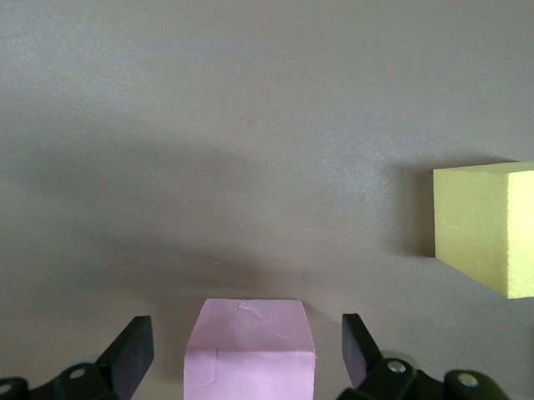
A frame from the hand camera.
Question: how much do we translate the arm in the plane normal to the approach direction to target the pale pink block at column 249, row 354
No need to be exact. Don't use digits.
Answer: Right: zero centimetres / down: one centimetre.

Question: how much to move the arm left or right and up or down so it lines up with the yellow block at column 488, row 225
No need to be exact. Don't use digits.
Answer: Right: twelve centimetres / up: five centimetres.

